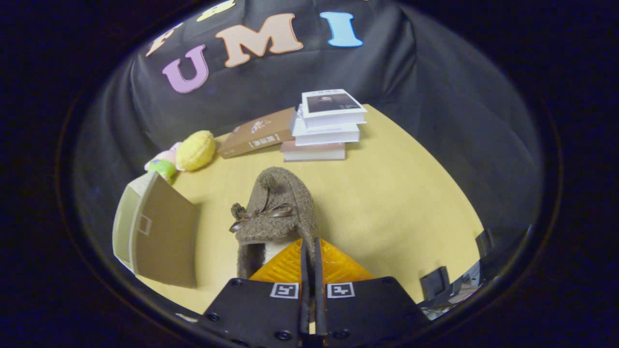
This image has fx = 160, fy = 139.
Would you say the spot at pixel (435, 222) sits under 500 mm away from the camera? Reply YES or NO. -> YES.
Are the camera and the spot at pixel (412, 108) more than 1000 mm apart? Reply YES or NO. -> NO.
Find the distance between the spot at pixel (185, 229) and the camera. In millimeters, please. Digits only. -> 262
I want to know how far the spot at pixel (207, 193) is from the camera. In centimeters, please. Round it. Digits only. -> 38
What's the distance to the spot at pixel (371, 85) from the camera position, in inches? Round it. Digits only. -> 24
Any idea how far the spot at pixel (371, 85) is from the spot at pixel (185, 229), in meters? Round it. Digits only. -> 0.94
